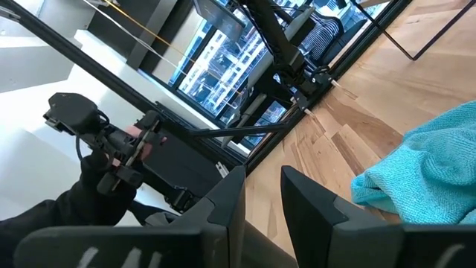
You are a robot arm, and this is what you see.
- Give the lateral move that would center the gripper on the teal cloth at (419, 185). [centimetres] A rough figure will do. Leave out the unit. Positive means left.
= -15
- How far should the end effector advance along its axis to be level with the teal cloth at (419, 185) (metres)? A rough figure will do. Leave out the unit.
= 0.09
